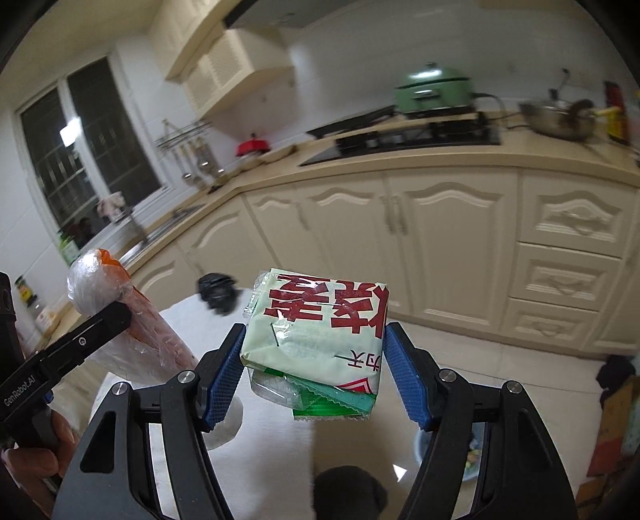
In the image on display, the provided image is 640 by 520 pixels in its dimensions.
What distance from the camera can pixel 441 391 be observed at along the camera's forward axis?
70mm

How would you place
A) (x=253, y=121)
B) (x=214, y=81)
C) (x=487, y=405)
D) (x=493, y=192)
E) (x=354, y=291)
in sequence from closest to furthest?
(x=487, y=405)
(x=354, y=291)
(x=493, y=192)
(x=214, y=81)
(x=253, y=121)

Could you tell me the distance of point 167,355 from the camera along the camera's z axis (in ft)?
0.426

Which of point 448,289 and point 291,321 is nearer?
point 291,321

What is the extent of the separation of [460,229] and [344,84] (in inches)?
39.14

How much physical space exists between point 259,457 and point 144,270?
40.06 inches

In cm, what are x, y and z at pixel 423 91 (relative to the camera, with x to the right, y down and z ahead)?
(30.9, -48.2, 52.2)

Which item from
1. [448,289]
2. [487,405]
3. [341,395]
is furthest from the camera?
[448,289]

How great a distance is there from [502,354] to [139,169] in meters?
2.335

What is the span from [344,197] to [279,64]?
945 mm

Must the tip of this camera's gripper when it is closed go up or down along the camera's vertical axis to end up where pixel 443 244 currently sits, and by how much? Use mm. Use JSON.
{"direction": "up", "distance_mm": 96}

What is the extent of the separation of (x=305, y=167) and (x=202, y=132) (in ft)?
3.755

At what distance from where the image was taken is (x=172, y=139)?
138.3 centimetres

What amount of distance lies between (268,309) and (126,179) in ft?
5.968

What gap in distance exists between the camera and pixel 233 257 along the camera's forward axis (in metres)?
1.248

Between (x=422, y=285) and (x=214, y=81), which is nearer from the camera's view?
(x=422, y=285)

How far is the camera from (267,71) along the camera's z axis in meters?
1.039

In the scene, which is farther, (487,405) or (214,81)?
(214,81)

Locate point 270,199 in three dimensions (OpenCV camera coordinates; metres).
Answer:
(-0.203, -0.297, 1.120)

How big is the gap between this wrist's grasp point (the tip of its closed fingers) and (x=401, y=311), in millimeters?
1055

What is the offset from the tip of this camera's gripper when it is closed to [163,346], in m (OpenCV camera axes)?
(-0.098, 0.018, 0.001)

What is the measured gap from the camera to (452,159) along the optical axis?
53.3 centimetres

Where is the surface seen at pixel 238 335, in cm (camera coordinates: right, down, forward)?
(-3.5, 3.4, 10.7)

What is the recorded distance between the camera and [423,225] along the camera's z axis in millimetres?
731

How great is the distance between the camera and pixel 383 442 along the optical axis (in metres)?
0.660

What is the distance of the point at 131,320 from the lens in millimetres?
121

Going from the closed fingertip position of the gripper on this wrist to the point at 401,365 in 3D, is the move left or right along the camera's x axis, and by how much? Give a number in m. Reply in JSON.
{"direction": "right", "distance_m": 0.035}
